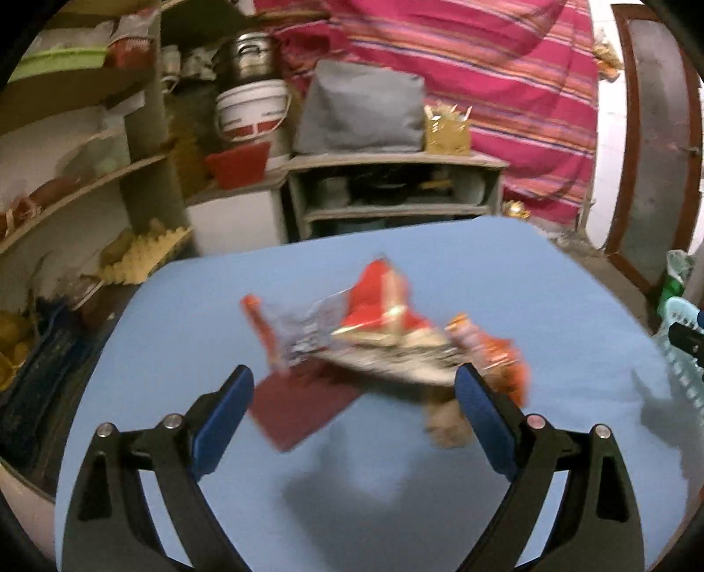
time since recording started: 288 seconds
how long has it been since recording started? it's been 288 seconds since recording started.
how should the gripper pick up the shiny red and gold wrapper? pinch it gently so it doesn't crush
Depth of the blue table near (550, 308) from the viewer? 25.9 centimetres.
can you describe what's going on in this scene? a two-fingered gripper is held over a blue table with a blurry pile of wrappers and other bits on it. behind it are cluttered shelves with buckets and containers, a bright hanging cloth and a door on the right.
What's the depth of the wrappers near (374, 339) in this frame? 17.8 centimetres.
Estimate how far point (201, 271) lies from point (396, 159) in the physical scene. 67.9 centimetres.
how far apart the blue table near (550, 308) and the wrappers near (374, 339) 23.5 centimetres.
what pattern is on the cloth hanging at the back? multicolored stripes on pink
